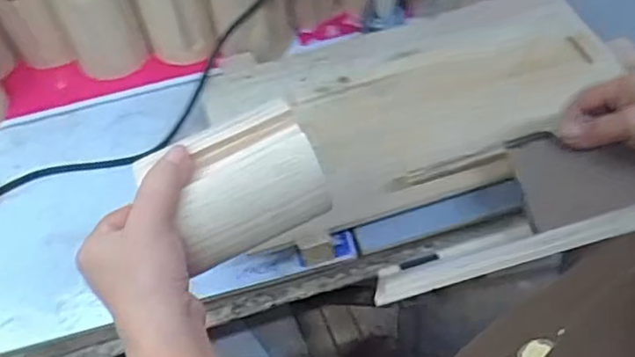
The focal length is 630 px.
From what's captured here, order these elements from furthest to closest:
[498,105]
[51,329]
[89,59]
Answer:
[89,59] > [498,105] > [51,329]

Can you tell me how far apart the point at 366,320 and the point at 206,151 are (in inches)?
35.42

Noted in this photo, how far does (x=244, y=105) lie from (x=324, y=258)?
0.587ft

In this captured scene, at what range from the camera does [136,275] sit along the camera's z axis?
12.81 inches

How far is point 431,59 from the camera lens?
631mm

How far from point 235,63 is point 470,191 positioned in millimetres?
270

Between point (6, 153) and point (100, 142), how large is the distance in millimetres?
94

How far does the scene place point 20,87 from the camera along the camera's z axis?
67.2 cm

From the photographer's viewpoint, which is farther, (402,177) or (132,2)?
(132,2)

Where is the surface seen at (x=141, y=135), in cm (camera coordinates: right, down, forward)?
(-17.7, -4.3, 63.4)

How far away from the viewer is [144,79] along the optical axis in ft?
2.199

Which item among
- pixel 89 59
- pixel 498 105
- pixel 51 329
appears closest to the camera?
pixel 51 329

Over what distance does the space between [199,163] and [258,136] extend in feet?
0.124

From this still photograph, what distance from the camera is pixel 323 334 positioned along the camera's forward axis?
1.227 m

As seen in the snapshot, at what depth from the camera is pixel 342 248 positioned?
0.542m

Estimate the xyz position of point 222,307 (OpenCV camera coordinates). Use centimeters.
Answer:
(-8.3, 11.2, 54.9)

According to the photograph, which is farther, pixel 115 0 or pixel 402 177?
pixel 115 0

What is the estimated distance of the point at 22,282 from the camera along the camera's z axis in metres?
0.536

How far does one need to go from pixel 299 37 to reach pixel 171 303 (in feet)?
1.428

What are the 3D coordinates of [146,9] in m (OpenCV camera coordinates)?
(-0.173, -0.172, 0.639)

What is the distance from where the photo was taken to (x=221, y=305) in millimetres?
547

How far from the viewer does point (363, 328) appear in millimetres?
1215
